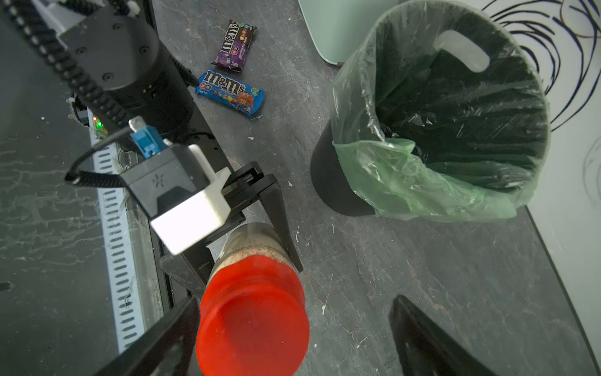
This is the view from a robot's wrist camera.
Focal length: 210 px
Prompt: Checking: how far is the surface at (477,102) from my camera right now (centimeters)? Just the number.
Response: 25.6

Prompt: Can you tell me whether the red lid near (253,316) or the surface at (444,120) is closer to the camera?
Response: red lid near (253,316)

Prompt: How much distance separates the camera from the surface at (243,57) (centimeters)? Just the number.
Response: 44.5

